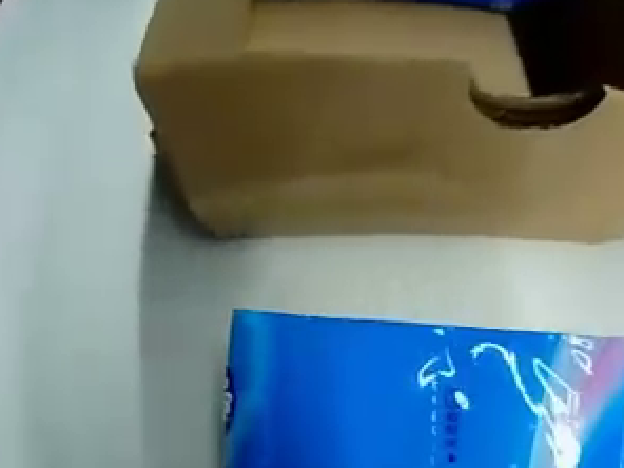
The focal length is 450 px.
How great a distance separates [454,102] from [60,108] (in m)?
0.189

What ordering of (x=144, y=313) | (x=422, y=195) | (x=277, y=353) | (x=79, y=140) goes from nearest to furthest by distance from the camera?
1. (x=277, y=353)
2. (x=422, y=195)
3. (x=144, y=313)
4. (x=79, y=140)

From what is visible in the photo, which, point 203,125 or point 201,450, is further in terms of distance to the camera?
point 201,450

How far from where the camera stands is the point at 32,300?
15.5cm

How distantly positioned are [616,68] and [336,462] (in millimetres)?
171

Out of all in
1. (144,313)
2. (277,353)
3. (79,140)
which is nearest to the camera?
(277,353)

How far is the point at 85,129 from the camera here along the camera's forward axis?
0.596 feet

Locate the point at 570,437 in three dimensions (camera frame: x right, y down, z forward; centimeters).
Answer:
(4.6, 3.5, 6.3)

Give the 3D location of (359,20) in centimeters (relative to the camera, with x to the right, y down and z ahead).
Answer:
(1.7, -10.4, 19.6)

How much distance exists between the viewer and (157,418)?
0.455 feet

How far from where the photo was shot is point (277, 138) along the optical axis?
3.86 inches

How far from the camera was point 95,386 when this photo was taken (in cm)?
14.3

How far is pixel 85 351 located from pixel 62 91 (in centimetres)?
13.0

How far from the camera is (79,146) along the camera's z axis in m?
0.179

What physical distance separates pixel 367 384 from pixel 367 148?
0.055m

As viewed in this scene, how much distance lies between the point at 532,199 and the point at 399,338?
0.253 feet

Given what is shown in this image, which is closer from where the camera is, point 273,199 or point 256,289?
point 273,199

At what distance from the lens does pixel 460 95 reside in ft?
0.266

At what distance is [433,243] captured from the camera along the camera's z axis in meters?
0.158

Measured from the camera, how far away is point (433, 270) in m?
0.154

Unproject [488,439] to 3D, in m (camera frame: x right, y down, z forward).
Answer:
(0.029, 0.034, 0.063)

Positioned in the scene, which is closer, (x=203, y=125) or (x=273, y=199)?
(x=203, y=125)
